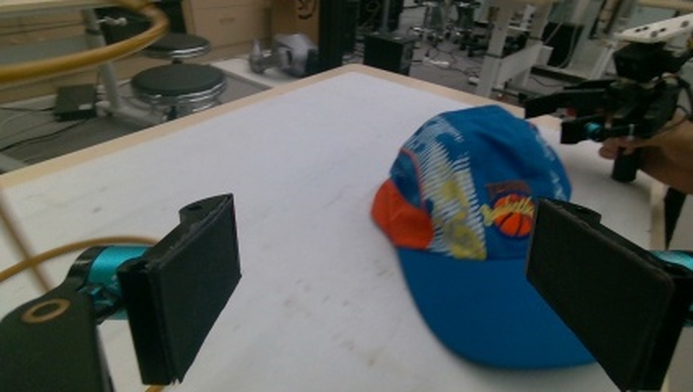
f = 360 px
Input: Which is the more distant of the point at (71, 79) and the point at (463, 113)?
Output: point at (71, 79)
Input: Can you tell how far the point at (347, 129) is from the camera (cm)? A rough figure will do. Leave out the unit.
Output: 51
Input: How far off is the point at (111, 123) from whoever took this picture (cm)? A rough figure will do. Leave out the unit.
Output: 183
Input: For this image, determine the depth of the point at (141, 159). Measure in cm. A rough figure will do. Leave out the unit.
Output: 40
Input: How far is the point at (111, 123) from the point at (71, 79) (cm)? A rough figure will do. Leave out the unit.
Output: 52
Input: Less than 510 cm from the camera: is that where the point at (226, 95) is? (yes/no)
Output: yes
